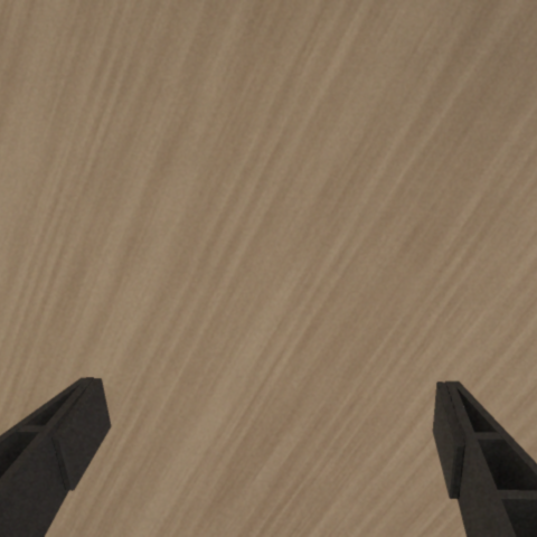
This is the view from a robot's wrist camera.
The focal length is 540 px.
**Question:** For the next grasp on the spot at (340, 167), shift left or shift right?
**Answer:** right

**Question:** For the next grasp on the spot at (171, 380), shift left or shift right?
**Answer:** left

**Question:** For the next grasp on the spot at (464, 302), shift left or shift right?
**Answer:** right

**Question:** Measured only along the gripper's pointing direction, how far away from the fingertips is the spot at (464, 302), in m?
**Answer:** 0.083

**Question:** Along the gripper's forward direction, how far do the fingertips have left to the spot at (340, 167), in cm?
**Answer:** 8.4

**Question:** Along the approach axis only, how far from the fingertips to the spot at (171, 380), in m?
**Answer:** 0.084

